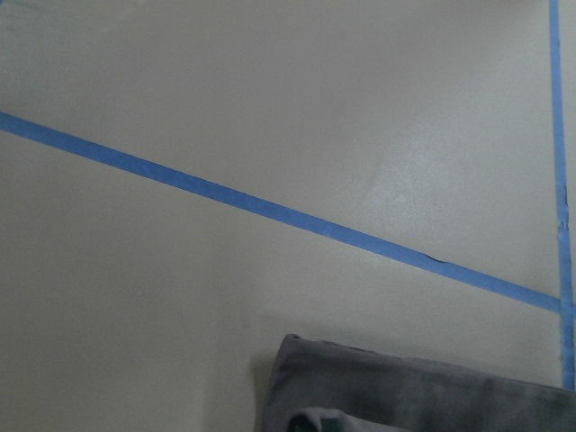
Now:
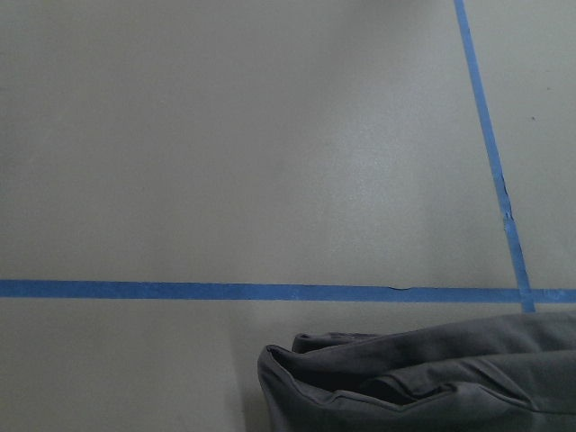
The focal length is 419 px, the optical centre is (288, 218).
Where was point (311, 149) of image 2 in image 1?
[377, 102]
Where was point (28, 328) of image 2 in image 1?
[54, 178]
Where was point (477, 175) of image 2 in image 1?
[540, 176]
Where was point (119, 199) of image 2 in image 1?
[177, 89]
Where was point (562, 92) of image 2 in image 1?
out of view
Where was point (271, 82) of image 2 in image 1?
[353, 31]
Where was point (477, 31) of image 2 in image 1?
[567, 47]
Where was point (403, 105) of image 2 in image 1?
[479, 90]
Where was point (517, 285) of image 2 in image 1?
[559, 295]
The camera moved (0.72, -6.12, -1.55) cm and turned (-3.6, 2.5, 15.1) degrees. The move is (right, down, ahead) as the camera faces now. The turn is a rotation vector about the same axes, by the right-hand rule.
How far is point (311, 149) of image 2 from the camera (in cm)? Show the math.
Match in image 1: (377, 102)
Lens distortion: small
Without the rotation = (377, 102) rotated by (3.6, -2.5, -15.1) degrees = (323, 57)
Disparity in y = 57 - 149 = -92 px
Pixels from centre = 57 - 218 = -161 px
Depth = (focal length · move down - pixels from centre · move ahead) / disparity = (419 · (-6.12) - (-161) · (-1.55)) / (-92) = (-2564.28 - 249.55) / (-92) = -2813.83 / (-92) = 30.6 cm
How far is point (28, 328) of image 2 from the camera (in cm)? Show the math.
Match in image 1: (54, 178)
Lens distortion: small
Without the rotation = (54, 178) rotated by (3.6, -2.5, -15.1) degrees = (23, 217)
Disparity in y = 217 - 328 = -111 px
Pixels from centre = 217 - 218 = -1 px
Depth = (focal length · move down - pixels from centre · move ahead) / disparity = (419 · (-6.12) - (-1) · (-1.55)) / (-111) = (-2564.28 - 1.55) / (-111) = -2565.83 / (-111) = 23.1 cm
